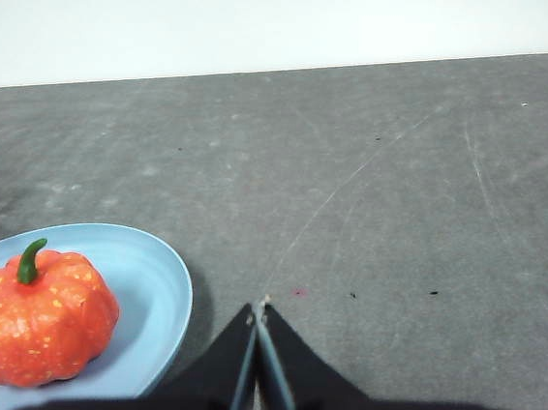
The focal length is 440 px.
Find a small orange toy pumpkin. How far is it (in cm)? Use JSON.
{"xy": [38, 316], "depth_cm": 22.3}
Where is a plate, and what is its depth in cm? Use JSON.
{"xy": [143, 271], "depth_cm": 31.8}
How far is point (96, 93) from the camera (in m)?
0.68
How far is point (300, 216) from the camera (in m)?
0.37
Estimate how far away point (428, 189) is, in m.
0.39
